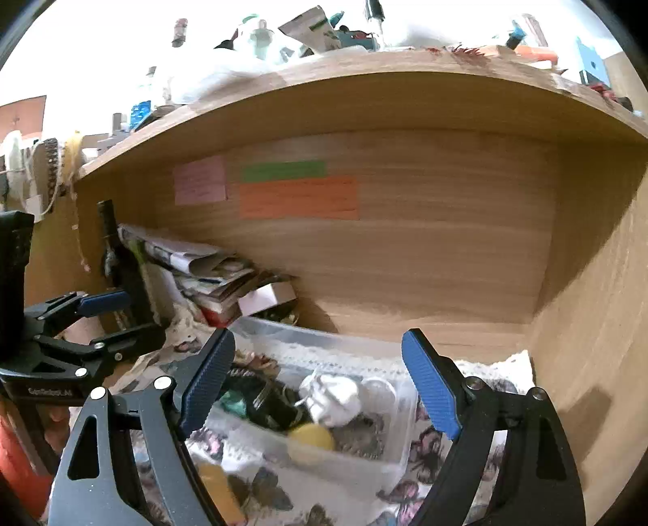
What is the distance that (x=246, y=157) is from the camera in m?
0.38

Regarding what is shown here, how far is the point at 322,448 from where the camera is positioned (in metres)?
0.20

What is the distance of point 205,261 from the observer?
391 mm

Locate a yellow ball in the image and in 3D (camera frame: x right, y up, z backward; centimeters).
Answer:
[312, 439], at (-0.5, -16.8, -20.4)

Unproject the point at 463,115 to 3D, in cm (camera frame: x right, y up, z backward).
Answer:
(14.3, 15.1, -18.1)

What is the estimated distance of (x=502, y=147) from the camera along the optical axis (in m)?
0.25

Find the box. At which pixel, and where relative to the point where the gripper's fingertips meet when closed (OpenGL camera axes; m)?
(401, 405), offset (0.104, -0.135, -0.139)

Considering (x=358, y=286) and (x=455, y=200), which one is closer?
(x=455, y=200)

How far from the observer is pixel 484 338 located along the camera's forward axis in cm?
35.4

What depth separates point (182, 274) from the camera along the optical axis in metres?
0.36

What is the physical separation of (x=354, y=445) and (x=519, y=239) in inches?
14.09

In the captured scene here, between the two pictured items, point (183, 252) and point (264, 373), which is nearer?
point (264, 373)

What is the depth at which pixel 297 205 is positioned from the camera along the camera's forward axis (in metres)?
0.39

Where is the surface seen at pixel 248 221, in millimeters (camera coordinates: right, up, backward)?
(-122, 84, -426)

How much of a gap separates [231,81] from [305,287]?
1.151ft

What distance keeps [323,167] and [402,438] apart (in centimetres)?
37.5

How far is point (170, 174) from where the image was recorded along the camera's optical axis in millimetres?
446

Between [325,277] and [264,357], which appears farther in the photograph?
[325,277]

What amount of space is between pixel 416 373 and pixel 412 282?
29.8 centimetres
